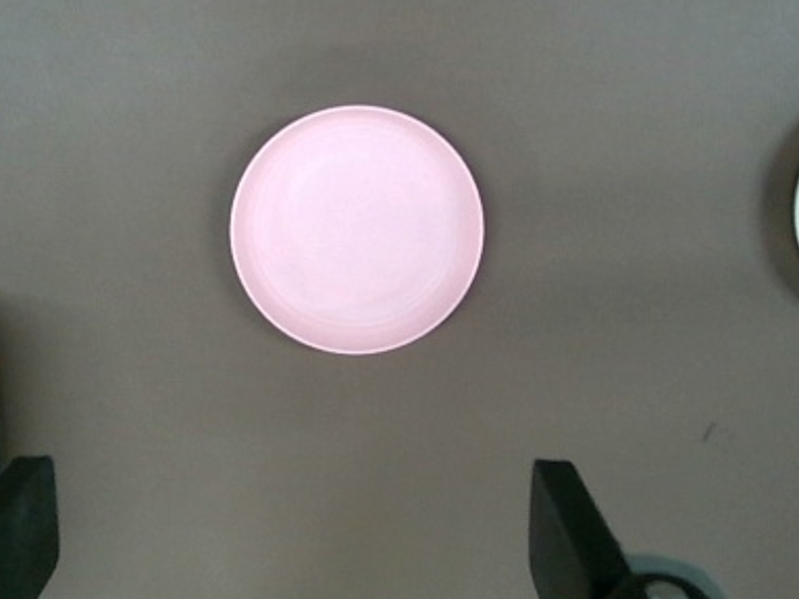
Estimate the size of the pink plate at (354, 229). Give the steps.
True span ~ 20.0 cm
Opposite edges: (229, 230), (483, 230)
Apparent span = 483 - 229 = 254 px
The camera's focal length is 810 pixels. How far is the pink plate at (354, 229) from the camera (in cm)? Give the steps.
Depth = focal length * true span / apparent span = 810 * 20.0 / 254 = 63.8 cm
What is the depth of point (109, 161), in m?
0.641
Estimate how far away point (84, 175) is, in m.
0.642
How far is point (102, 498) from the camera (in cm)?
67.5
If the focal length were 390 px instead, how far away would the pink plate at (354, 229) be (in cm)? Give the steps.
Depth = focal length * true span / apparent span = 390 * 20.0 / 254 = 30.7 cm
